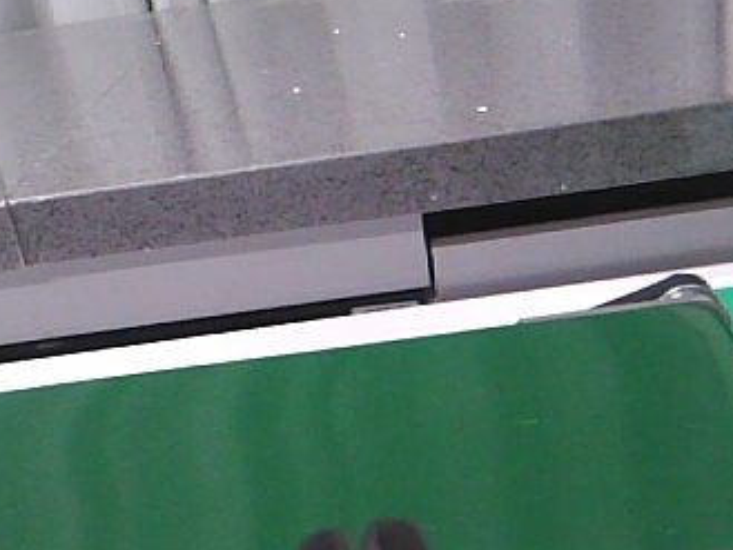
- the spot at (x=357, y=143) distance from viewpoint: 60 cm
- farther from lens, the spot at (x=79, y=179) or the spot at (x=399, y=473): The spot at (x=79, y=179)
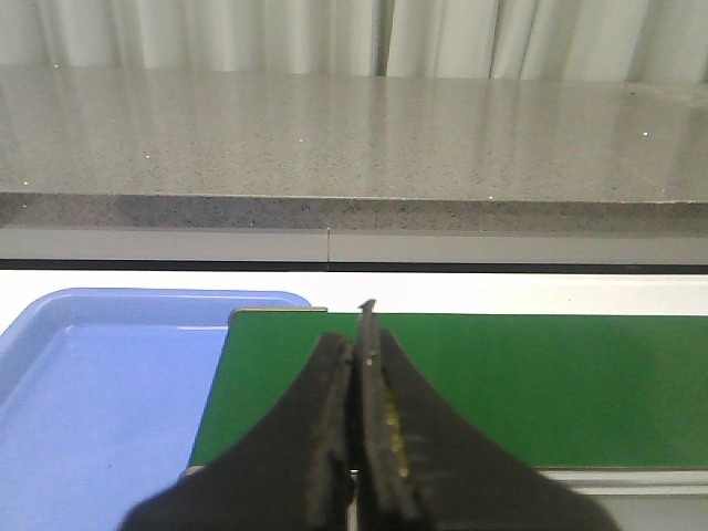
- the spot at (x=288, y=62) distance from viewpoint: 109 cm
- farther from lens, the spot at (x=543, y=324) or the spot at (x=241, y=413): The spot at (x=543, y=324)
